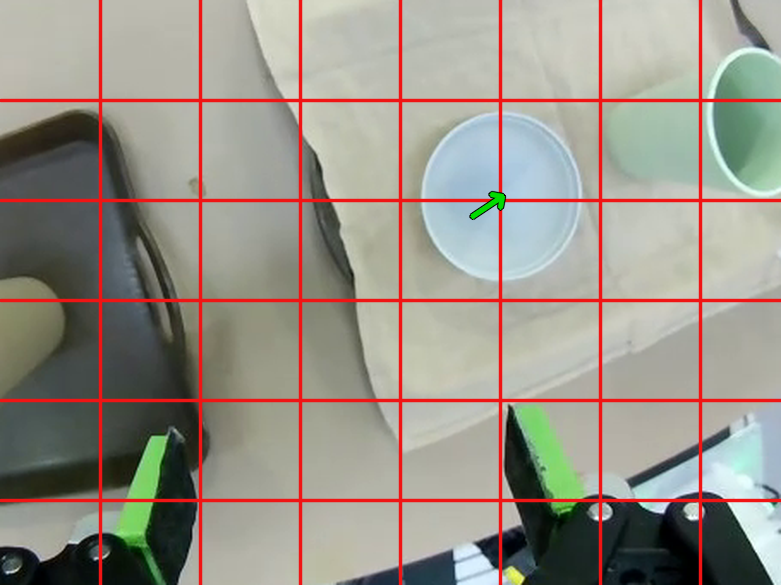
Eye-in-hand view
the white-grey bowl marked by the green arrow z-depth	0.440 m
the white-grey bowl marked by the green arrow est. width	0.118 m
